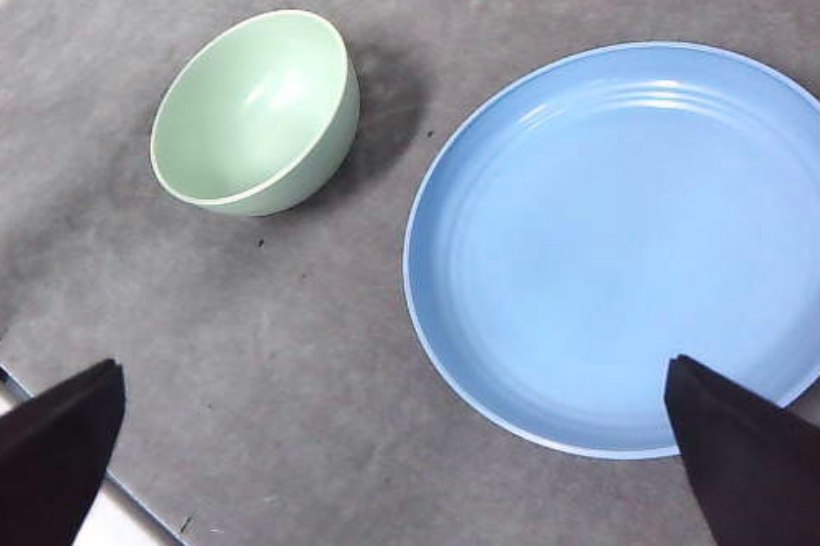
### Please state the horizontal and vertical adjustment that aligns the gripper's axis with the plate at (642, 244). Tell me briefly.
Go 0.113 m right and 0.068 m down.

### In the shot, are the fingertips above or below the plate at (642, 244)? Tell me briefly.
In the shot, the fingertips are below the plate at (642, 244).

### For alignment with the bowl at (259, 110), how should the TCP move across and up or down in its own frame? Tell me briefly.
Shift 0.090 m left and 0.046 m down.

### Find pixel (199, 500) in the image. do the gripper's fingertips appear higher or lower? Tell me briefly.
The gripper's fingertips are higher in the image.

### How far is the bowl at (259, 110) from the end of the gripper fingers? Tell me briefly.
Looks like 0.391 m.

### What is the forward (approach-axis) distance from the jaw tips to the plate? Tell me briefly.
It's 0.206 m.

